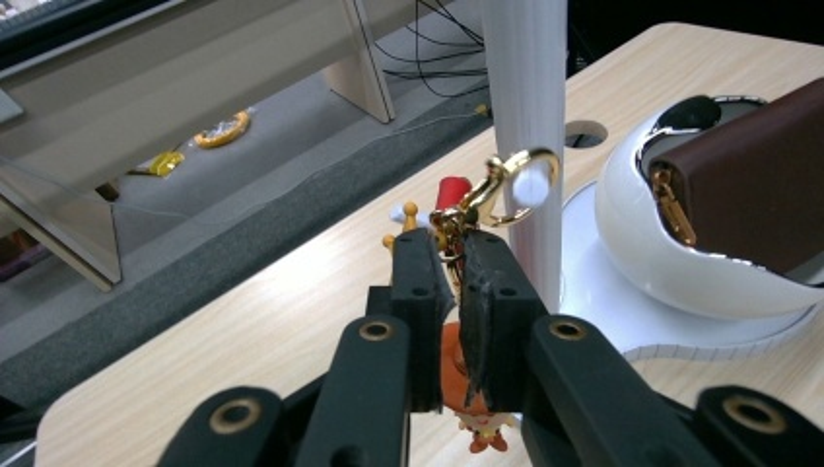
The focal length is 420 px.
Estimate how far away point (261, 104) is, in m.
2.266
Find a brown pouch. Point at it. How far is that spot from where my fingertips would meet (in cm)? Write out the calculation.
Where the fingertips would meet: pixel (448, 261), depth ≈ 11.4 cm
Brown pouch: pixel (737, 179), depth ≈ 20.4 cm
Ahead = object depth − fingertip depth = 20.4 − 11.4 = 9.0 cm
Right of the fingertips ≈ 14.9 cm
Down from the fingertips ≈ -3.4 cm
Straight-line distance = √(ahead² + right² + down²) = √(9.0² + 14.9² + (-3.4)²) = 17.7 cm
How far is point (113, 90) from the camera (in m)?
1.249
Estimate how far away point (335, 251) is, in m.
0.399
